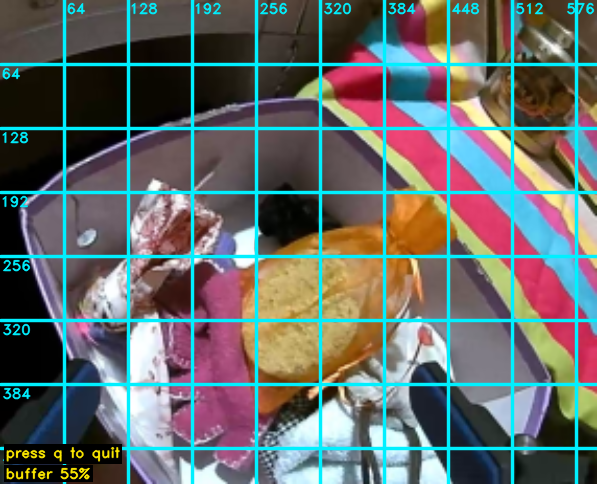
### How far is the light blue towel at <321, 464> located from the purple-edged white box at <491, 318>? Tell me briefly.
6.7 inches

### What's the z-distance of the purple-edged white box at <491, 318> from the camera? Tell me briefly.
Roughly 10.4 inches.

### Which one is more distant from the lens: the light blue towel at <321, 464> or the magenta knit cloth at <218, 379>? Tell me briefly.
My answer is the magenta knit cloth.

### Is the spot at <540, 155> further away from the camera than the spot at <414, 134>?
yes

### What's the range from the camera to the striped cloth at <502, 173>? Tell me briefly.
Depth: 14.4 inches.

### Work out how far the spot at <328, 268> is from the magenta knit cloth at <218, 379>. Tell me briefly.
About 3.9 inches, straight-line.

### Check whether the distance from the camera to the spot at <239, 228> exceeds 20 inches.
no

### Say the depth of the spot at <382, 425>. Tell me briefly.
Somewhere near 7.9 inches.

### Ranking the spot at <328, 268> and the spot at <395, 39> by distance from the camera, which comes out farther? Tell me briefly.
The spot at <395, 39> is farther.

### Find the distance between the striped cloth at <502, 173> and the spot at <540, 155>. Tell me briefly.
My estimate is 5.2 inches.

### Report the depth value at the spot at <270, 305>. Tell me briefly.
Its depth is about 9.4 inches.

